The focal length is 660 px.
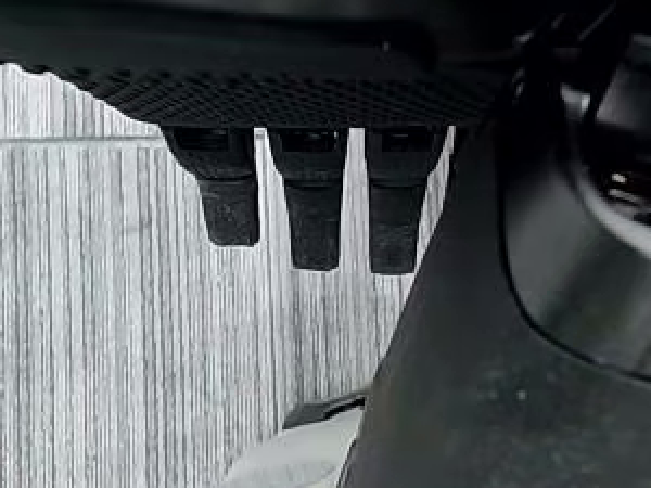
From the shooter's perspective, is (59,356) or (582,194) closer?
(582,194)

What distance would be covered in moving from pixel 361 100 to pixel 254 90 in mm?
12

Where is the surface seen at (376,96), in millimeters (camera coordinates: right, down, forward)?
(6, -17, 74)

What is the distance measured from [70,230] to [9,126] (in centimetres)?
10.7

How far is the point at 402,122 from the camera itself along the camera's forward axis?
0.275ft

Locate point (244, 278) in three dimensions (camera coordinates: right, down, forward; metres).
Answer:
(-0.072, 0.031, 0.593)

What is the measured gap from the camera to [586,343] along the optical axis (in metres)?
0.06

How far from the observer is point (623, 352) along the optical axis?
0.190ft

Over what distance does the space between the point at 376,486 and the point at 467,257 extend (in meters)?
0.04

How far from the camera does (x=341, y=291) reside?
0.59m

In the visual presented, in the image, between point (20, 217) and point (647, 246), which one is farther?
point (20, 217)

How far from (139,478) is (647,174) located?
0.59 m

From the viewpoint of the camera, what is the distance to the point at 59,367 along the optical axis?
585 millimetres

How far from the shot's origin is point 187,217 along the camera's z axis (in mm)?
598

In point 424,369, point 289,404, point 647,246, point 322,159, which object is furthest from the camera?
point 289,404

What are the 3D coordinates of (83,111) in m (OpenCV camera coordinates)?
(-0.215, -0.118, 0.606)

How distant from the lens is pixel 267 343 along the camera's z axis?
23.13 inches

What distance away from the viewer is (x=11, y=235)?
0.59m

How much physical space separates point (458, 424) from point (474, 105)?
0.119 feet

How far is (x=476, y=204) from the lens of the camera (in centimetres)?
6.7

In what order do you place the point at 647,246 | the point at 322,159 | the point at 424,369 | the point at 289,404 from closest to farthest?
1. the point at 647,246
2. the point at 424,369
3. the point at 322,159
4. the point at 289,404

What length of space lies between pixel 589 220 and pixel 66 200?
599 mm

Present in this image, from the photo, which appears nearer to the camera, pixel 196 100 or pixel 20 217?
pixel 196 100
